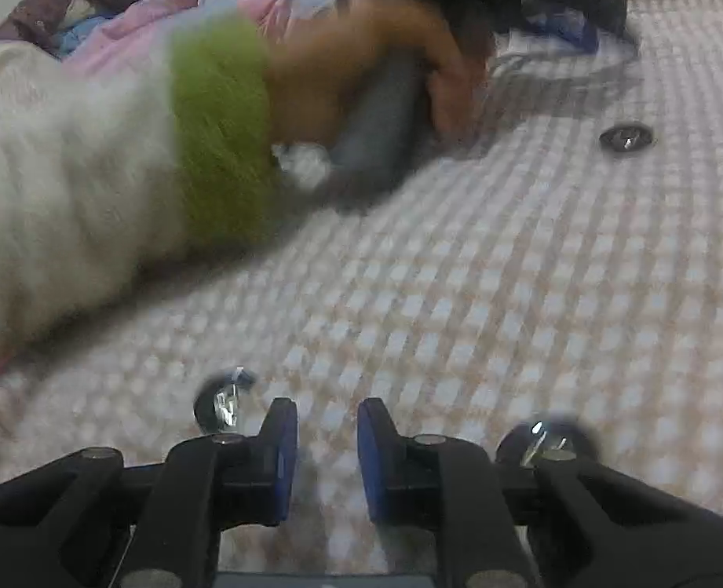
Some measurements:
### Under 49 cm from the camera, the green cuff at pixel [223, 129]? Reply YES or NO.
YES

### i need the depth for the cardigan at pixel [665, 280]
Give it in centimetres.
17.9 cm, roughly.

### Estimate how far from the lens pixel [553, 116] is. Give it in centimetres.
Its depth is about 30.4 cm.

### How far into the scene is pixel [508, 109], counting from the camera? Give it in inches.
12.7 in.

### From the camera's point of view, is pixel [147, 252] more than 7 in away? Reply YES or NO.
YES

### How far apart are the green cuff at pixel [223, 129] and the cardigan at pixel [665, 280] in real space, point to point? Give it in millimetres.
The distance is about 187 mm.

